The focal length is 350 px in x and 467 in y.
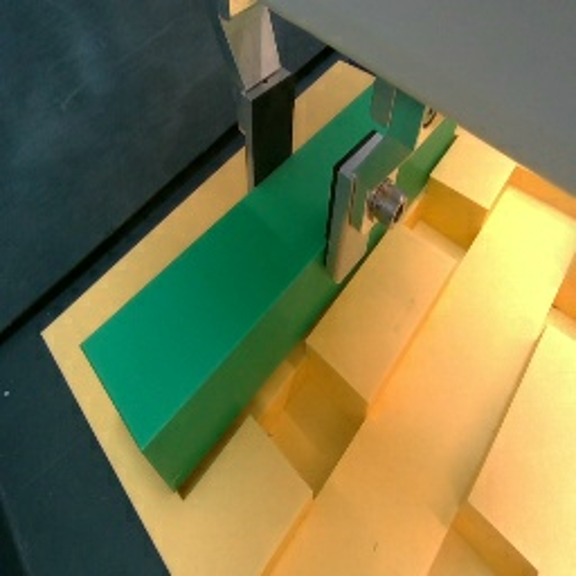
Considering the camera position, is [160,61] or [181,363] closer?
[181,363]

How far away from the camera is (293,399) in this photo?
6.55 inches

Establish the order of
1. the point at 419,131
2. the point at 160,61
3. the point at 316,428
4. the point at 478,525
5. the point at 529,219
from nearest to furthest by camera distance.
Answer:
the point at 419,131
the point at 478,525
the point at 316,428
the point at 529,219
the point at 160,61

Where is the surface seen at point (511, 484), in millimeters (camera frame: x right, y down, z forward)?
(78, 49, 118)

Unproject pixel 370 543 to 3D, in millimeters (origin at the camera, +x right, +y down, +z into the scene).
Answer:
(31, 66, 122)

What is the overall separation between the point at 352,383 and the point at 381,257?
0.052 metres

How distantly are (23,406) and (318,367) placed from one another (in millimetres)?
182

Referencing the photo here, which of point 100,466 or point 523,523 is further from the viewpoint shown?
point 100,466

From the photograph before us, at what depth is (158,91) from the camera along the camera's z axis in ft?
0.905

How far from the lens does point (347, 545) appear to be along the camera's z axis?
12.2 centimetres

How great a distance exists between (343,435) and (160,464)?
81 millimetres

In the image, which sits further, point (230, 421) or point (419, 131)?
point (230, 421)

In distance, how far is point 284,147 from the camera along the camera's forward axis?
14.8 cm

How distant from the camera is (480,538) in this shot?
0.123 m

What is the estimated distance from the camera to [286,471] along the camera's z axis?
0.127 m

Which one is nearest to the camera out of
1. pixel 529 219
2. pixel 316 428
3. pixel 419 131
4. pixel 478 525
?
pixel 419 131

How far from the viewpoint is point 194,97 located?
289 millimetres

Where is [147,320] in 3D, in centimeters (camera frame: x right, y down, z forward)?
(-4.3, 0.7, 11.3)

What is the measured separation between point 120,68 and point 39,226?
10.5 cm

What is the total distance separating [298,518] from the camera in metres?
0.122

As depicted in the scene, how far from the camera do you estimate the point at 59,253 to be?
244 millimetres

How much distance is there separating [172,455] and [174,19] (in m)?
0.271

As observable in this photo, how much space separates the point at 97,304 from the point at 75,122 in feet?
0.446
